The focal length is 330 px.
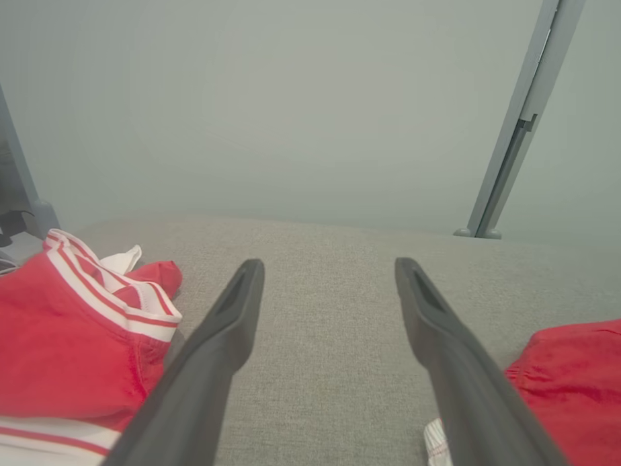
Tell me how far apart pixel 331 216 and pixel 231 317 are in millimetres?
668

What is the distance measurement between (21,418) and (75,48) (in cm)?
64.9

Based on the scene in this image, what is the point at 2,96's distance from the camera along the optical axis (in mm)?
635

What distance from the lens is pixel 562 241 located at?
74.7 cm

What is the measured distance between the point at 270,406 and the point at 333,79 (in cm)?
56.2

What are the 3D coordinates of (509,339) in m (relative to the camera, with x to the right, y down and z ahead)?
(0.174, 0.093, 0.272)

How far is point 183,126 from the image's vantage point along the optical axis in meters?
0.659

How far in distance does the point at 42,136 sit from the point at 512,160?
958 millimetres

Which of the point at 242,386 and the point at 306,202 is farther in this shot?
the point at 306,202

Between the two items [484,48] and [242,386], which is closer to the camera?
[242,386]

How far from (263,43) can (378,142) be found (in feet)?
0.902

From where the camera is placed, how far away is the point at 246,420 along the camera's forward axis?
210 mm

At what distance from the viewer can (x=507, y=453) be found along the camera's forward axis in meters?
0.049

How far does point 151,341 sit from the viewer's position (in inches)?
8.44

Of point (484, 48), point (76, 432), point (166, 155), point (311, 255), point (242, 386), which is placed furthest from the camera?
point (166, 155)

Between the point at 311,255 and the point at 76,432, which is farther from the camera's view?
the point at 311,255

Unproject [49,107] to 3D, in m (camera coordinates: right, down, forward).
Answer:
(-0.493, -0.238, 0.647)

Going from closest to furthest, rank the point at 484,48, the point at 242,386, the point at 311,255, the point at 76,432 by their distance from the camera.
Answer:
the point at 76,432 < the point at 242,386 < the point at 311,255 < the point at 484,48

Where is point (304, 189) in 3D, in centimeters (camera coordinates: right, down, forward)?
(-1.3, -9.2, 71.7)

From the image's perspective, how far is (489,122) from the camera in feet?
2.078

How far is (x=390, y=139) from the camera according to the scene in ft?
2.158

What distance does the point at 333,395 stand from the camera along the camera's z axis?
22.5cm

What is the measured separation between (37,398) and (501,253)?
1.529ft
